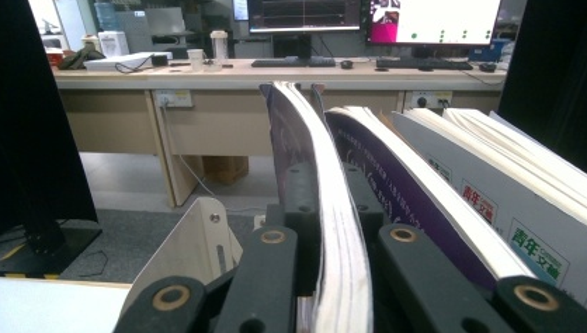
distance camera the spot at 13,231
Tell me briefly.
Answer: Depth: 1.37 meters.
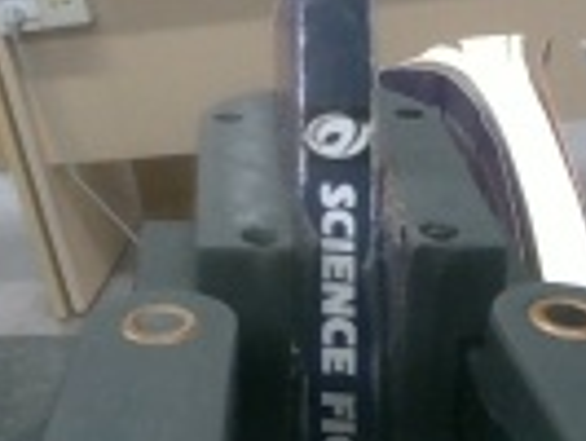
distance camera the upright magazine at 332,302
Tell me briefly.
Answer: Depth: 0.09 meters.
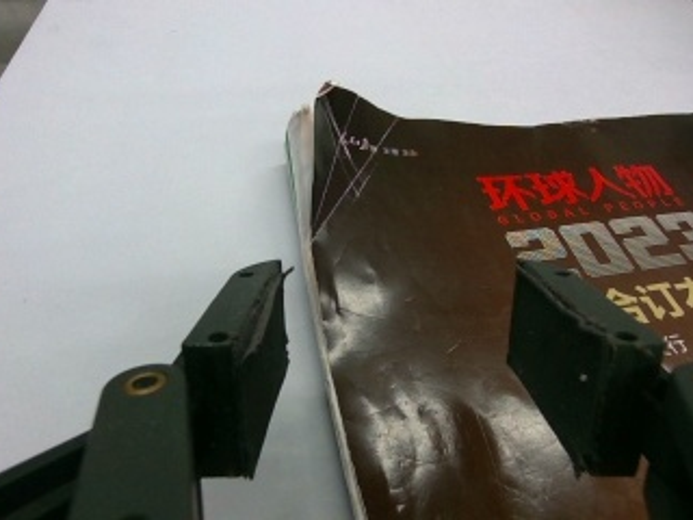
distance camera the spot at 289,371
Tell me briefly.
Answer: Depth: 0.13 meters.
